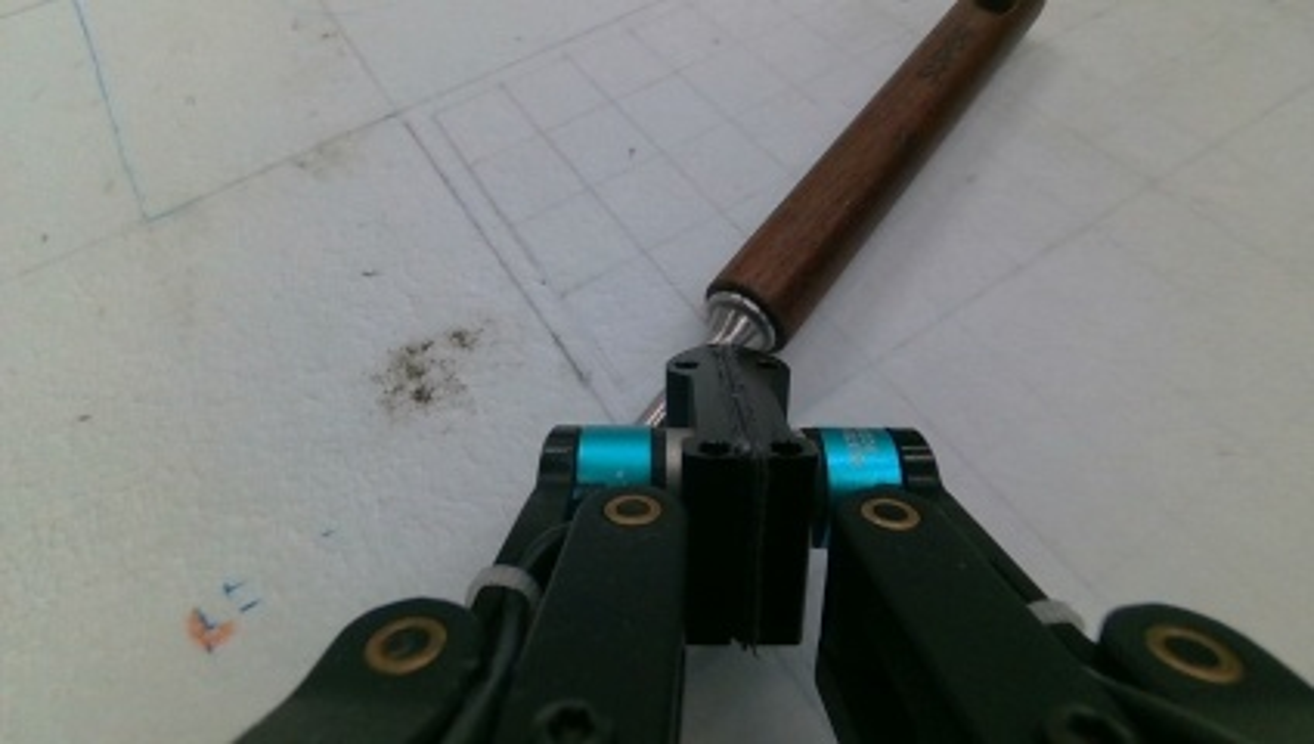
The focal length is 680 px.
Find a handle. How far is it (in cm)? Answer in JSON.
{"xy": [859, 187], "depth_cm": 12.8}
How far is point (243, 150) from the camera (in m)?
0.17
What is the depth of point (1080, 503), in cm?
10.8
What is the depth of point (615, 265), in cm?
14.1
